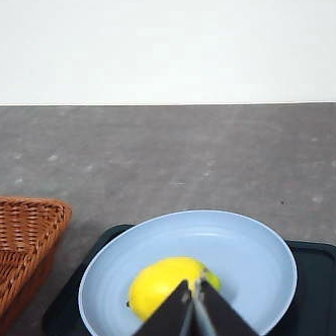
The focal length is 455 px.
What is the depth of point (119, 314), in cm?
41.1
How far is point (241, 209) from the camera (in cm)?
53.7
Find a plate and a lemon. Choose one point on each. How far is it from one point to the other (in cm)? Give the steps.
Plate: at (247, 251), depth ≈ 45.0 cm
Lemon: at (161, 285), depth ≈ 37.1 cm
Offset across the image ≈ 8.2 cm
Depth offset = 45.0 − 37.1 = 7.9 cm
Straight-line distance = √(offset across the image² + depth offset²) = √(8.2² + 7.9²) = 11.4 cm
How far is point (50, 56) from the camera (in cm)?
82.7
